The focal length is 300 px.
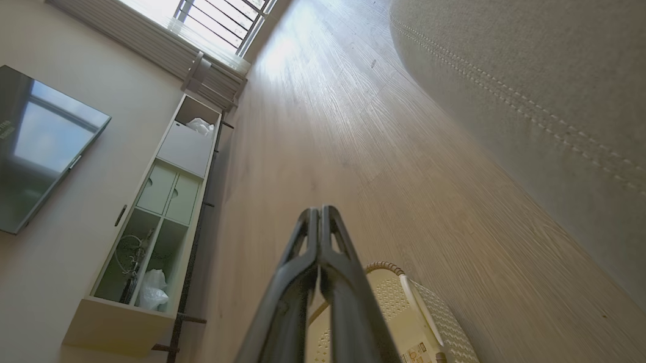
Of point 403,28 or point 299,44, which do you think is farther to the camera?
point 299,44

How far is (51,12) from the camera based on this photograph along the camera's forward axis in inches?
102.34

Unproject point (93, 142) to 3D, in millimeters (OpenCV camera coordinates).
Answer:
(-1519, -257, 1946)

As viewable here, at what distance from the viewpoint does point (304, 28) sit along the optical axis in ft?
6.902

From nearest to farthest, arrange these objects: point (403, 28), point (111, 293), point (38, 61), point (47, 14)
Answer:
point (403, 28) → point (111, 293) → point (38, 61) → point (47, 14)

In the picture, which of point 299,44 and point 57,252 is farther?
point 299,44

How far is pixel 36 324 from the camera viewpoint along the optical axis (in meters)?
1.225

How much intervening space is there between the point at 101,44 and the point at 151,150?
4.714 ft

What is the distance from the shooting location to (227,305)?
1305 mm

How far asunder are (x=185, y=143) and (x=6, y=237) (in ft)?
3.385

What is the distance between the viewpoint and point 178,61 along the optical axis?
3085 mm

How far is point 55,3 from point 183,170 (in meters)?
2.414

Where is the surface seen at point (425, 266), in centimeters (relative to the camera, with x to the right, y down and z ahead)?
(19.7, 16.4, 59.5)

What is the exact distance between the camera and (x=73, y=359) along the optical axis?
124.0cm

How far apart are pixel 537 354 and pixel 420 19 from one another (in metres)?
0.448

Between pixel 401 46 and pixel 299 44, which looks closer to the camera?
pixel 401 46

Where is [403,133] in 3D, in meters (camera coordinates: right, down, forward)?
(0.214, -0.128, 0.806)

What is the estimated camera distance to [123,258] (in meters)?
1.508

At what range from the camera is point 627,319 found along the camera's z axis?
348 millimetres

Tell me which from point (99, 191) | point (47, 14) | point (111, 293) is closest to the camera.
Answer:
point (111, 293)

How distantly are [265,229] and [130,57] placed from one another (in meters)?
2.731

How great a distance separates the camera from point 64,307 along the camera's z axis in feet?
4.355

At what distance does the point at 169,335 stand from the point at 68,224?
31.11 inches
